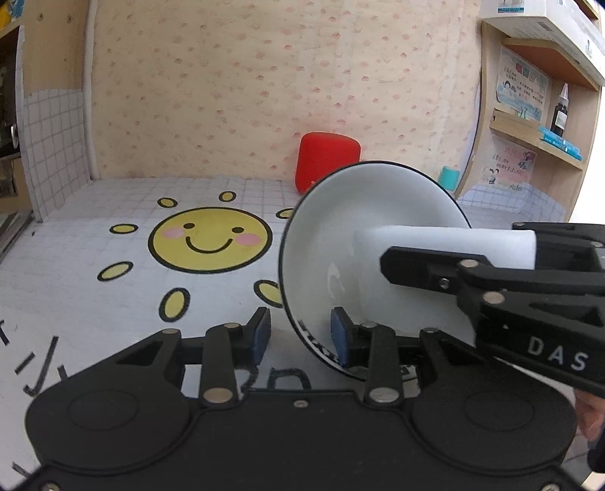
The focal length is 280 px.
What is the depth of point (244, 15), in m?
0.246
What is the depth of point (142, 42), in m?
0.242
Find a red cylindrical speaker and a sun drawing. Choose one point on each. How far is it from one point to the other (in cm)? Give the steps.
Red cylindrical speaker: pixel (324, 152), depth ≈ 30.5 cm
Sun drawing: pixel (208, 239), depth ≈ 24.0 cm
Gap in the image plane ≈ 14.7 cm
Depth gap = 30.5 - 24.0 = 6.5 cm
Total distance = sqrt(gap in the image plane^2 + depth gap^2) = sqrt(14.7^2 + 6.5^2) = 16.1 cm
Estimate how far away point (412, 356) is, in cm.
8.5
